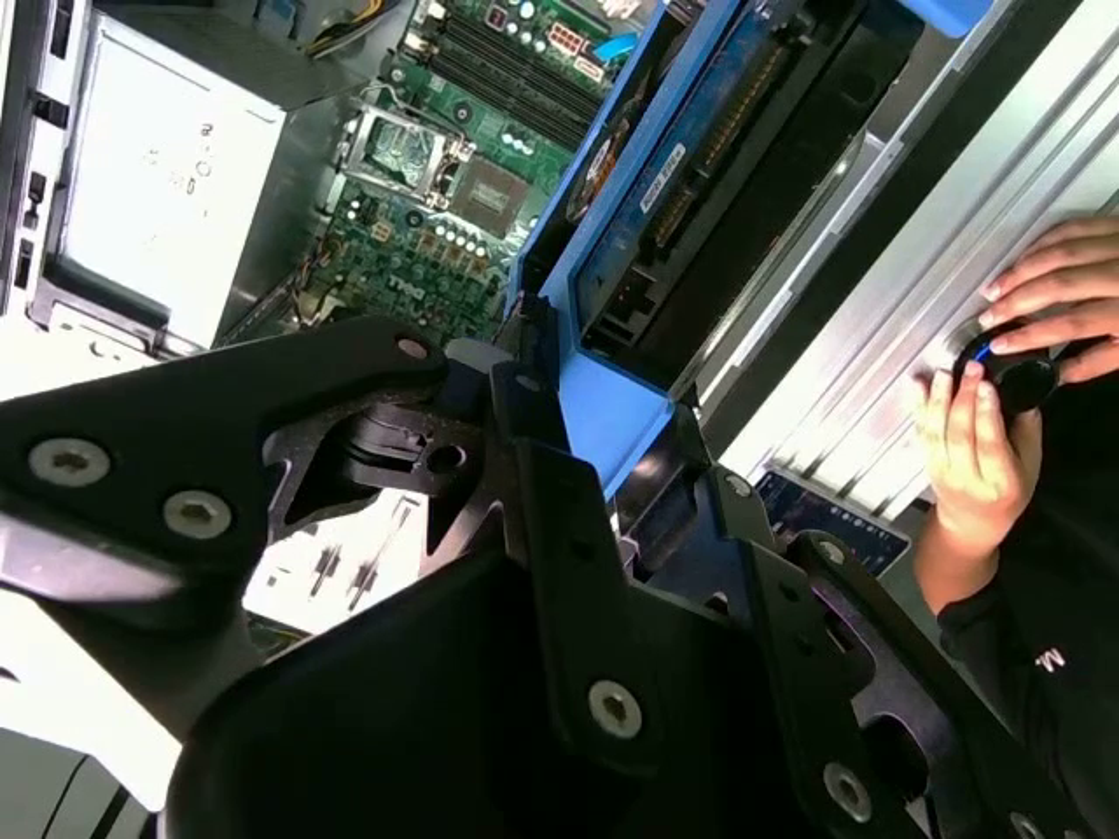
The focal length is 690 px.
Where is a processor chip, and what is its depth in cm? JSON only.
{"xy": [492, 193], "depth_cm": 44.4}
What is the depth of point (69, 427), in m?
0.067
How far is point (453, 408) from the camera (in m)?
0.109
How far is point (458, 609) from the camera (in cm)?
7.6
